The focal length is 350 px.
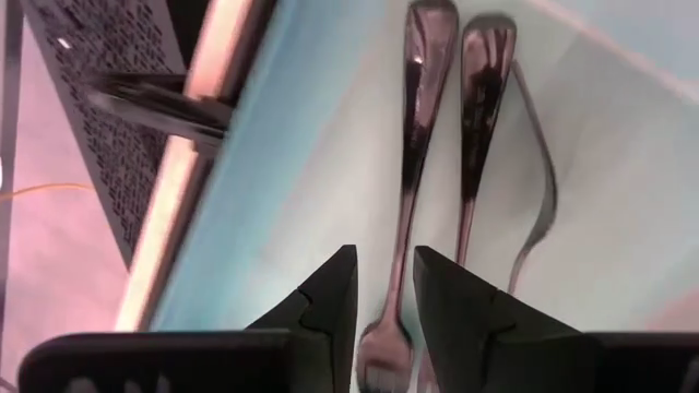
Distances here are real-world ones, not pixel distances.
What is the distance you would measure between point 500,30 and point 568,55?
1.08 inches

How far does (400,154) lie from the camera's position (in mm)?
156

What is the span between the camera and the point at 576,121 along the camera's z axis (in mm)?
137

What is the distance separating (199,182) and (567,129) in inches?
6.51

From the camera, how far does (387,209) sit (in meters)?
0.17

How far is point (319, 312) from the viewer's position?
0.07 m

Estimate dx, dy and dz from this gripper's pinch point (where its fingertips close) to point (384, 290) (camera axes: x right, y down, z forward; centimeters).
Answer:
(0.6, 2.7, 6.9)

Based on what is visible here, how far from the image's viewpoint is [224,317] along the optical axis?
0.21 m

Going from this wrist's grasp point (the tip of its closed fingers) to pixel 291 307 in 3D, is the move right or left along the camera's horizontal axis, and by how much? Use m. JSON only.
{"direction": "left", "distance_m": 0.022}

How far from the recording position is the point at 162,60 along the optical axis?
0.47 metres

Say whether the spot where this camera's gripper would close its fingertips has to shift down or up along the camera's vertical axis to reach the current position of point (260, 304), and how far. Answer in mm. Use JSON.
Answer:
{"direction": "down", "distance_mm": 41}

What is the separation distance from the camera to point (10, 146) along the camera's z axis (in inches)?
54.43

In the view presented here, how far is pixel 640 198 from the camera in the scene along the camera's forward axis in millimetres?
140

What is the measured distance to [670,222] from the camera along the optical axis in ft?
0.46

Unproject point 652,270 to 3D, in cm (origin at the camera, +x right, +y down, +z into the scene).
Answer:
(12.5, 3.0, 14.7)

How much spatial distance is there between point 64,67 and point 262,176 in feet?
1.76

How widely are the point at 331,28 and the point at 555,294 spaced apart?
0.15m

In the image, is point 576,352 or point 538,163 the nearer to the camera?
point 576,352

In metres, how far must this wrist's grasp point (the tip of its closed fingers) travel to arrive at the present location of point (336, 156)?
0.07

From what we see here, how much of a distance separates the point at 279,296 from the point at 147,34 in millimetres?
448

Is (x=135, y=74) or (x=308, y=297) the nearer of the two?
(x=308, y=297)

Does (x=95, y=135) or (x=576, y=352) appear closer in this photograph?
(x=576, y=352)

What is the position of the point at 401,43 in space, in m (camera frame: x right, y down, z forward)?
(0.020, -0.064, 0.143)

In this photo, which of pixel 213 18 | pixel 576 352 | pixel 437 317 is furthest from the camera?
pixel 213 18

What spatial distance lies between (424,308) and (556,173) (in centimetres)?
9.2

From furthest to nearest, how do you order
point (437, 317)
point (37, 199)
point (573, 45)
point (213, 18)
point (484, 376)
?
point (37, 199)
point (213, 18)
point (573, 45)
point (437, 317)
point (484, 376)

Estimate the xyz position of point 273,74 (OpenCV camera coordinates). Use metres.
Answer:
(-0.036, -0.056, 0.158)
